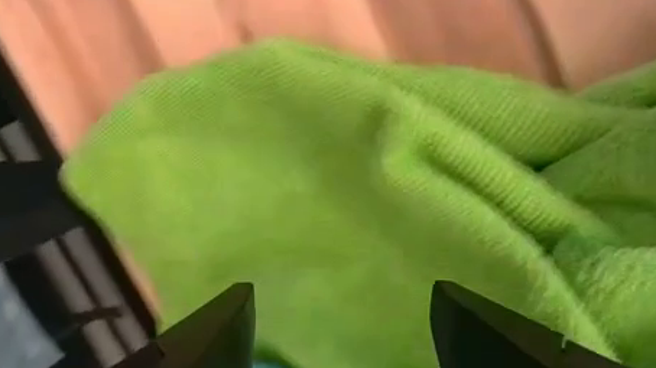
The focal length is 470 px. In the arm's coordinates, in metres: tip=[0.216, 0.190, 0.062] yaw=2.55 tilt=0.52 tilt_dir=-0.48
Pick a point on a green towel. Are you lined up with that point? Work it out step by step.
Green towel: pixel (413, 149)
Going straight down, the gripper lands at: (416, 224)
Offset right in the picture ≈ -0.003 m
Offset up in the picture ≈ 0.024 m
Picture right, in the arm's axes = (cos(yaw), sin(yaw)) = (cos(2.55), sin(2.55)) = (-0.830, 0.558)
Picture up, in the arm's axes = (-sin(yaw), cos(yaw)) = (-0.558, -0.830)
Move = offset right × picture right + offset up × picture up = -0.003 × (-0.830, 0.558) + 0.024 × (-0.558, -0.830) = (-0.011, -0.022) m
New position = tip + move = (0.216, 0.190) + (-0.011, -0.022) = (0.205, 0.168) m
Length of the move = √((-0.011)² + (-0.022)²) = 0.025 m
Lined up (within 0.02 m)? 0.025 ≥ 0.02, so no
